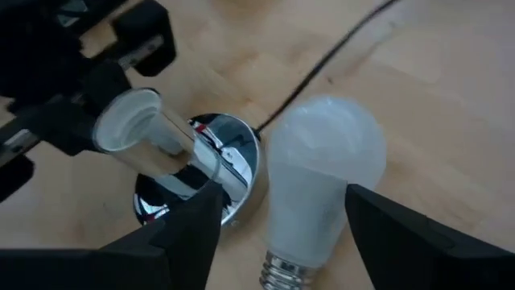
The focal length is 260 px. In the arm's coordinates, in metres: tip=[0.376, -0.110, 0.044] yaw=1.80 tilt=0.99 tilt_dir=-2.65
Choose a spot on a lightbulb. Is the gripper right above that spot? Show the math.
Lightbulb: at (323, 173)
Going straight down, the gripper lands at: (301, 213)
Offset right in the picture: about 0.015 m
Offset up in the picture: about 0.015 m
Picture right, in the arm's axes = (cos(yaw), sin(yaw)) = (cos(1.80), sin(1.80)) = (-0.227, 0.974)
Picture up, in the arm's axes = (-sin(yaw), cos(yaw)) = (-0.974, -0.227)
Move = offset right * picture right + offset up * picture up = 0.015 * (-0.227, 0.974) + 0.015 * (-0.974, -0.227) = (-0.018, 0.011) m
Goal = tip + move = (0.376, -0.110) + (-0.018, 0.011) = (0.358, -0.099) m
Length of the move = sqrt((-0.018)^2 + 0.011^2) = 0.021 m
Lined up (within 0.02 m)? 0.021 >= 0.02, so no
